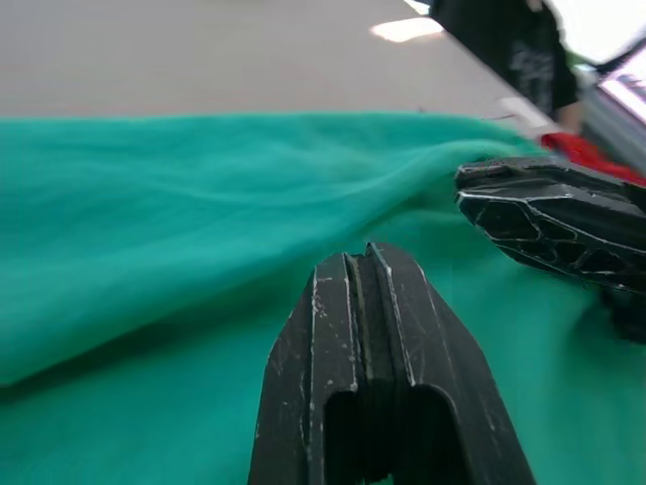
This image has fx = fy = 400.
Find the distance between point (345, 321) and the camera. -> About 0.065 m.
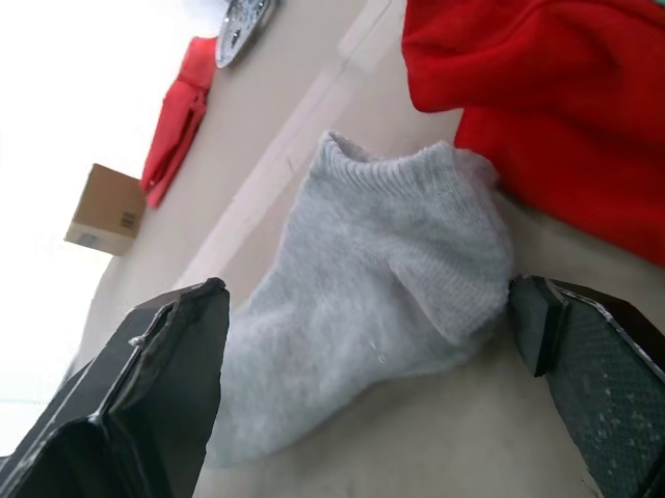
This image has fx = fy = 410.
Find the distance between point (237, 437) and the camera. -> About 0.160 m.
